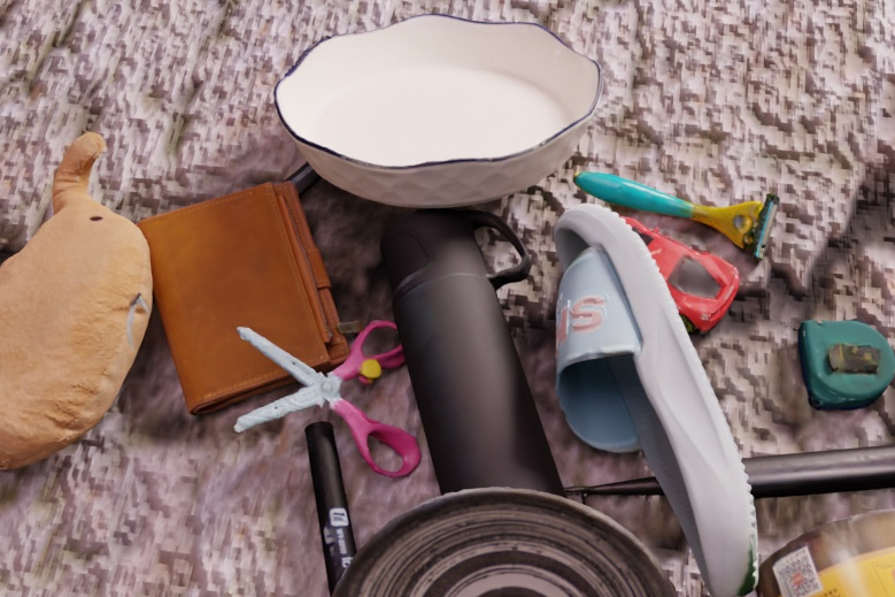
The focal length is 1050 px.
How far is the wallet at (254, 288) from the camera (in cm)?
66.2
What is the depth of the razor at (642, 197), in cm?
68.4
